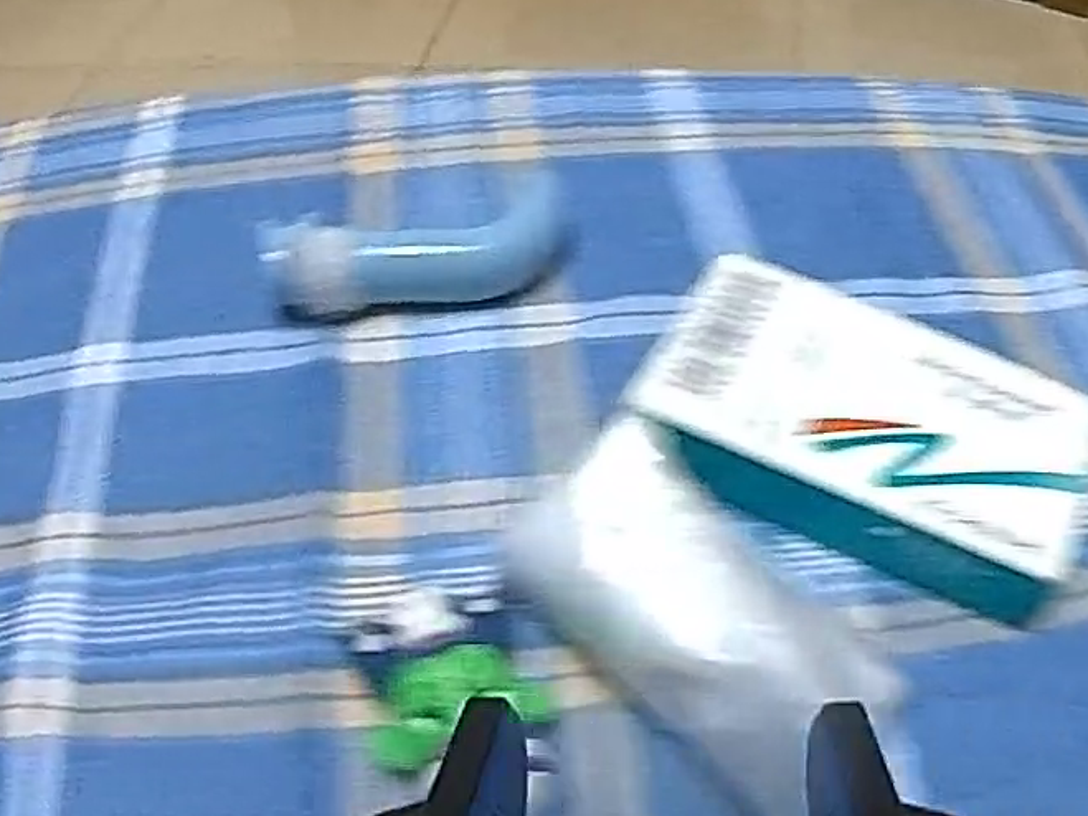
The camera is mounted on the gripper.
(1) What distance is there between the box at x=824, y=415 and the pale blue tube at x=339, y=273, in cm?
Solution: 10.7
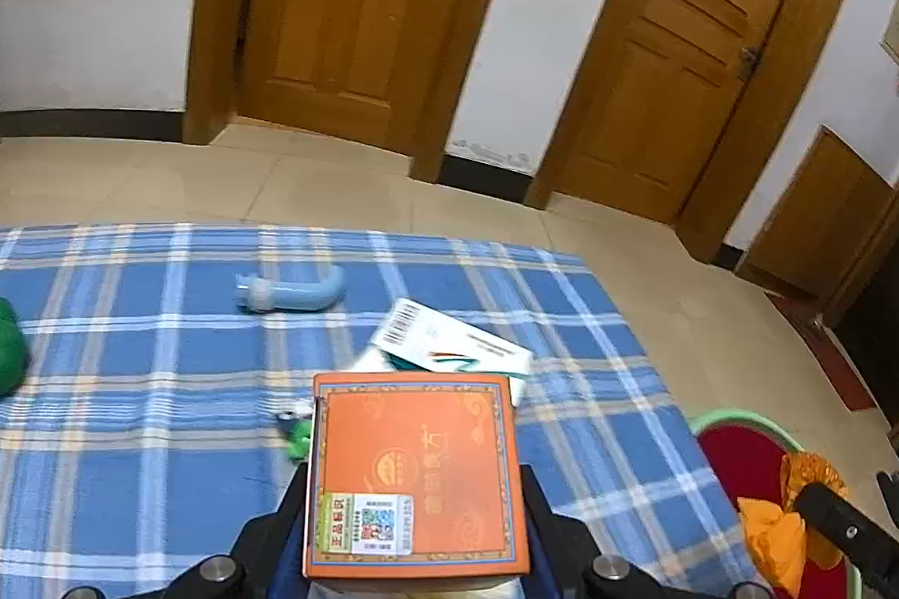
(2) What distance is there between the pale blue tube at x=253, y=293 and the orange box at x=416, y=500, in cm?
Solution: 21.6
